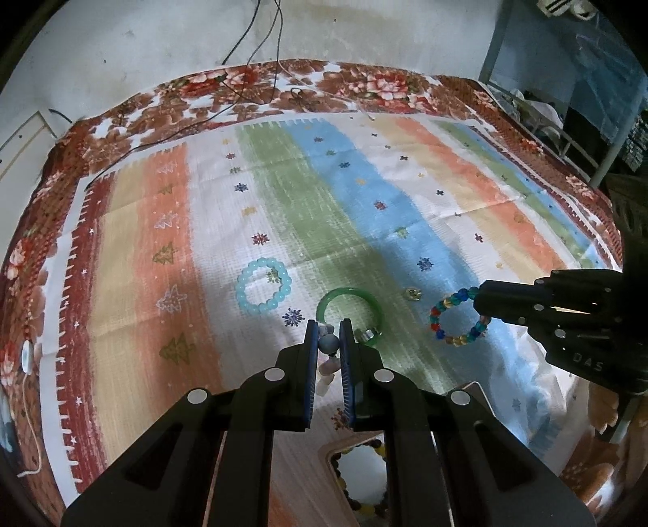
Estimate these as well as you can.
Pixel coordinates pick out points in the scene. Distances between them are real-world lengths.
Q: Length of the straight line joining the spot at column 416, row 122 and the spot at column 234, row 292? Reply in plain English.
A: Measured point to point, the spot at column 416, row 122 and the spot at column 234, row 292 are 0.726 m apart.
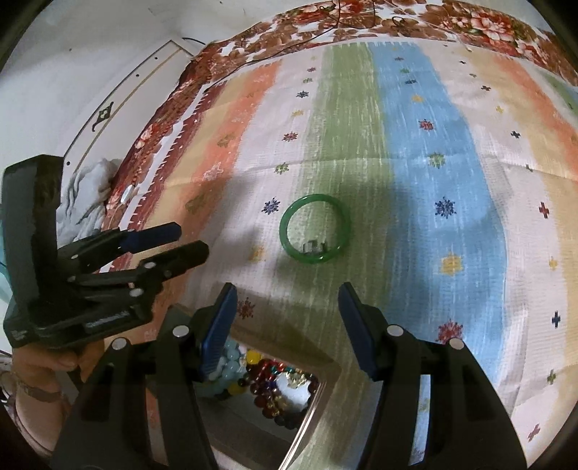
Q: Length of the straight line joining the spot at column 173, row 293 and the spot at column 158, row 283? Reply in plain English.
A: Measured point to point, the spot at column 173, row 293 and the spot at column 158, row 283 are 0.159 m apart.
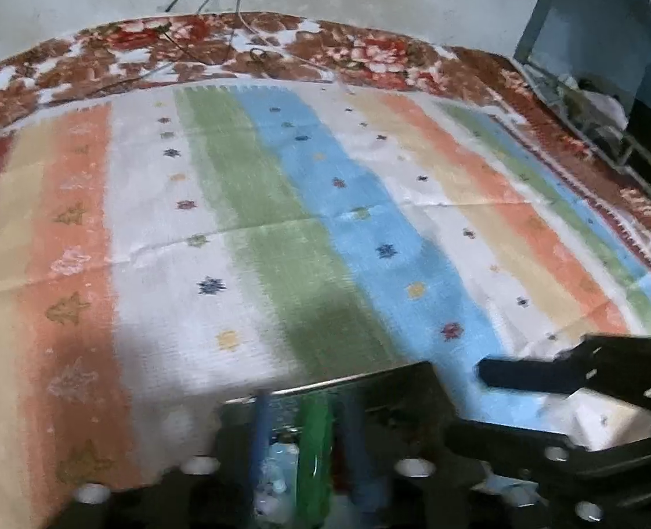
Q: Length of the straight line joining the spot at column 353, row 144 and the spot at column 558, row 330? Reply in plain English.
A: Measured point to point, the spot at column 353, row 144 and the spot at column 558, row 330 are 0.398 m apart.
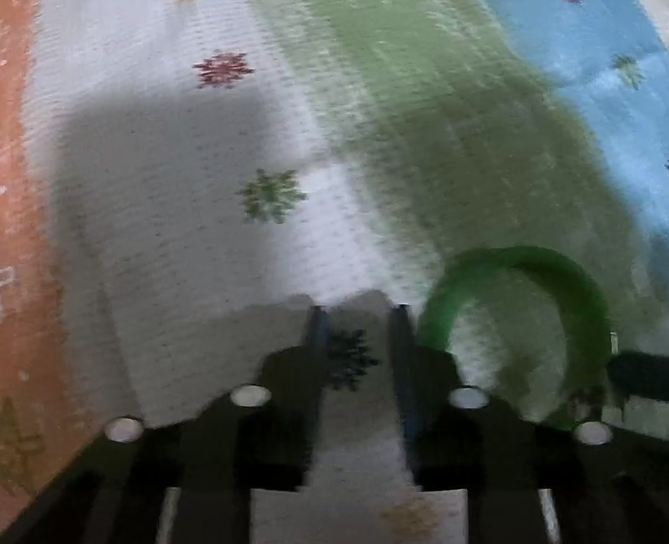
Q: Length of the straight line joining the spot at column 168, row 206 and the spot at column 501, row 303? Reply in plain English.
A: Measured point to point, the spot at column 168, row 206 and the spot at column 501, row 303 are 0.120 m apart.
